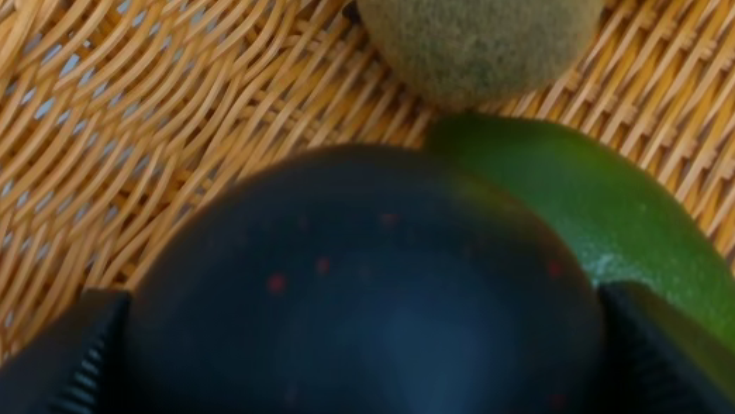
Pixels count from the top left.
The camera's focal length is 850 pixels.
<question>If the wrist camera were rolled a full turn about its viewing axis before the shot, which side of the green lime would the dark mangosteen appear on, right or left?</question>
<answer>left</answer>
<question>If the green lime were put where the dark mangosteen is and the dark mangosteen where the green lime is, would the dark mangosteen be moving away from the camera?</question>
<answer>yes</answer>
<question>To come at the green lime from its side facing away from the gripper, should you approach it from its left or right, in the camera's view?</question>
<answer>right</answer>
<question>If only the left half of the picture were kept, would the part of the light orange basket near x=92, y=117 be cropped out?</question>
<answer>no</answer>
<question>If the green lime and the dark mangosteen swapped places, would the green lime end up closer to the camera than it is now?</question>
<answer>yes</answer>
